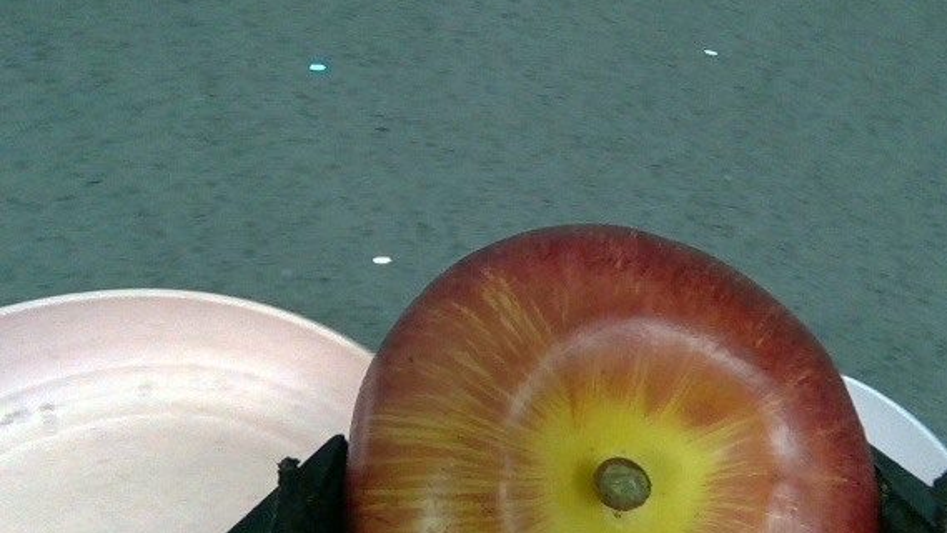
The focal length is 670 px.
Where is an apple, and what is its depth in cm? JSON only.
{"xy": [611, 483], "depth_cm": 7.7}
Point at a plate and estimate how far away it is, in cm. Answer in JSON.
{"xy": [135, 392], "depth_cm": 20.1}
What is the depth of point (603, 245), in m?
0.089
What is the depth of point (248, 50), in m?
0.297
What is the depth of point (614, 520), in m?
0.078
